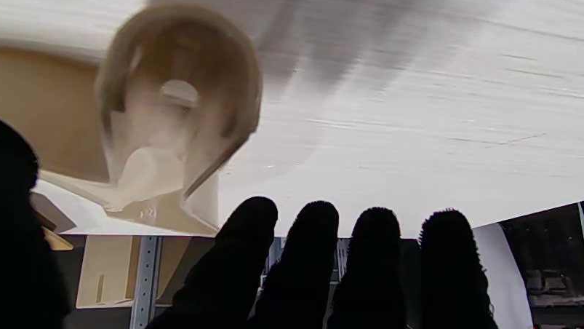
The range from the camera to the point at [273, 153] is 28 centimetres.
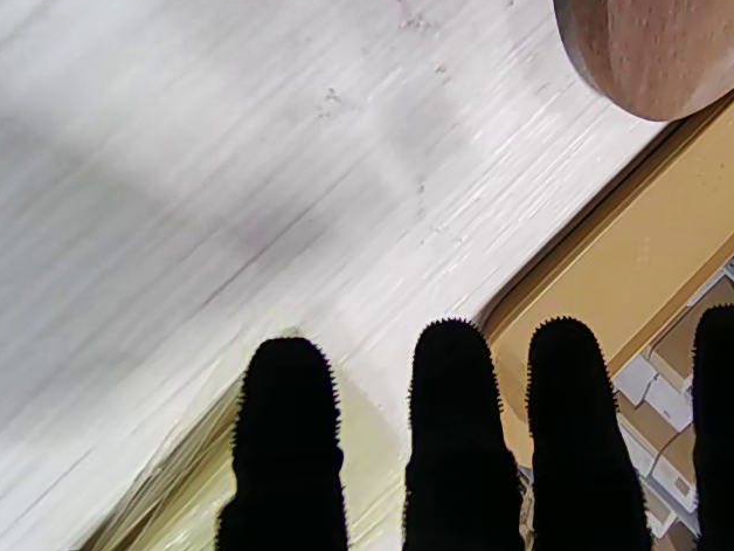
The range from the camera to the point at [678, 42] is 17 centimetres.
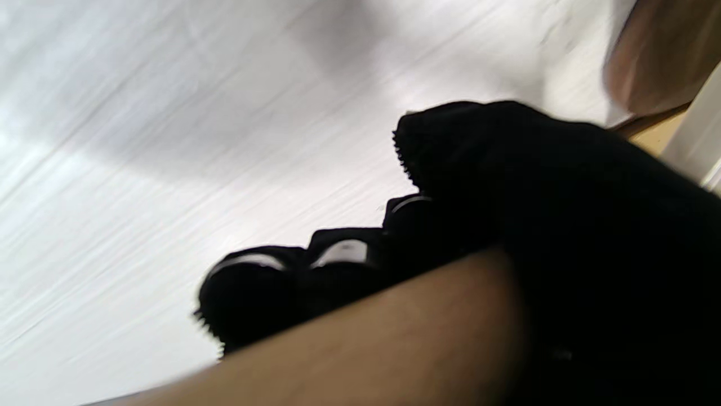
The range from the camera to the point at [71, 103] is 9 centimetres.
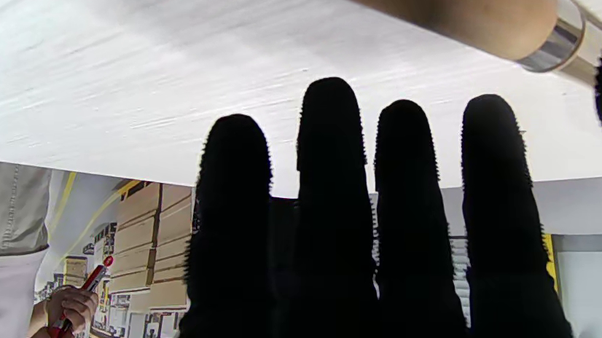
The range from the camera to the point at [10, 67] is 18 centimetres.
